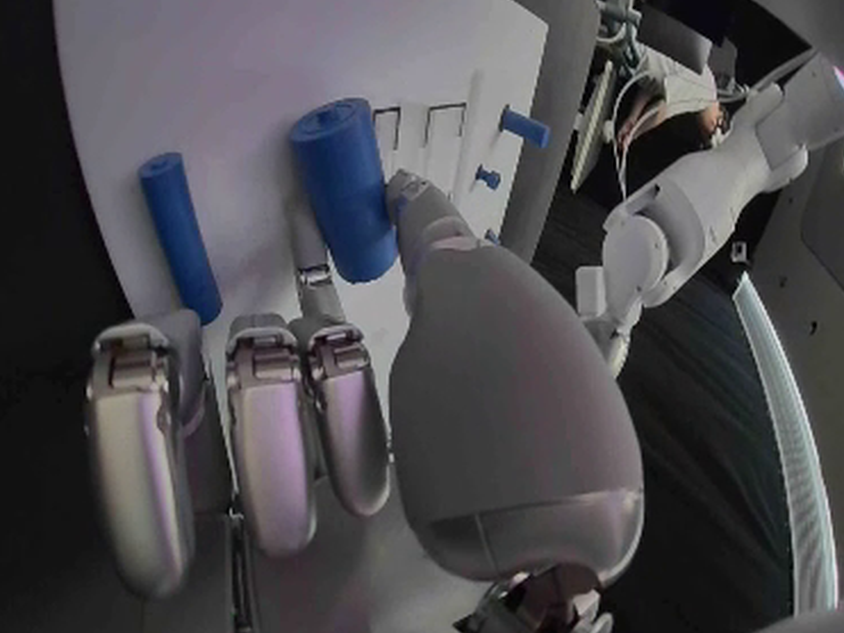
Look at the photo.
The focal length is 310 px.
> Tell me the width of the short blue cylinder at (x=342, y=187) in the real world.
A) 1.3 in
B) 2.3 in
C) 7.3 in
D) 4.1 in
A
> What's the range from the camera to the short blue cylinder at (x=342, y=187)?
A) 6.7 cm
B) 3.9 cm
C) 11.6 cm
C
